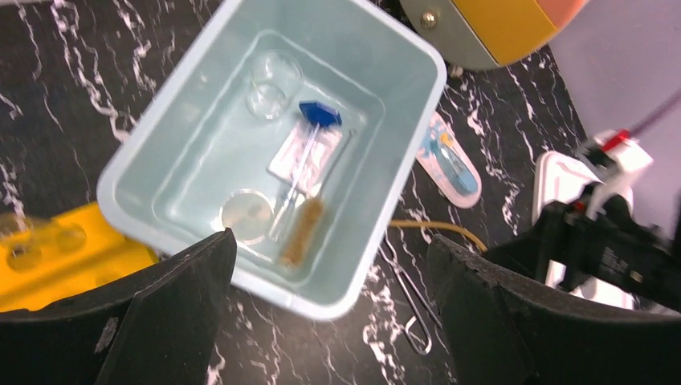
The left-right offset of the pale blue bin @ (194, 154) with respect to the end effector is 15.4 cm left.
